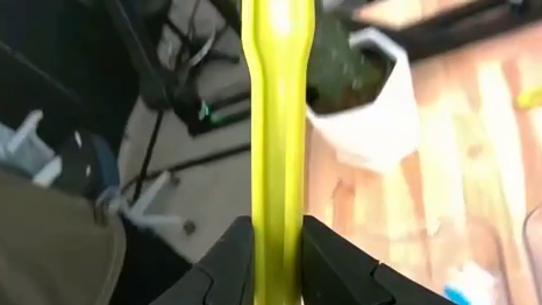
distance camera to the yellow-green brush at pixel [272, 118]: 4.1 inches
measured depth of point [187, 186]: 86.2 inches
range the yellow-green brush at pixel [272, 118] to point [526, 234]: 16.4 inches
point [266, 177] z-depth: 4.0 inches
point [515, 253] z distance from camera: 15.8 inches
